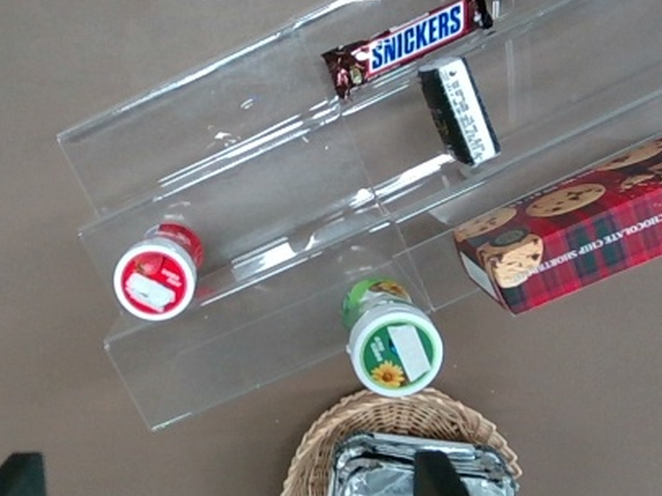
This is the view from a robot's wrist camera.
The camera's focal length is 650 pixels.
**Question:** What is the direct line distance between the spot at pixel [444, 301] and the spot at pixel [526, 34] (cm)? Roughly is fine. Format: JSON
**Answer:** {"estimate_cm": 23}

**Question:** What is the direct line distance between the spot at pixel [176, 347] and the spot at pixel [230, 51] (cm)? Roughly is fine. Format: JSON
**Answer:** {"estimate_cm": 25}

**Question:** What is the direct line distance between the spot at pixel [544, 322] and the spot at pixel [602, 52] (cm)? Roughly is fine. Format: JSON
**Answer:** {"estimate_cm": 24}

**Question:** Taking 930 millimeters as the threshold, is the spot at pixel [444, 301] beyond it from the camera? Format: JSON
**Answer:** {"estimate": false}

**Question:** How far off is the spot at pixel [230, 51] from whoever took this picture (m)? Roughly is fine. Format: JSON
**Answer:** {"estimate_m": 0.53}

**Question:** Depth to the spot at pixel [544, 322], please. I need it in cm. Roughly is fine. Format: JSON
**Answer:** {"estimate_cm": 61}

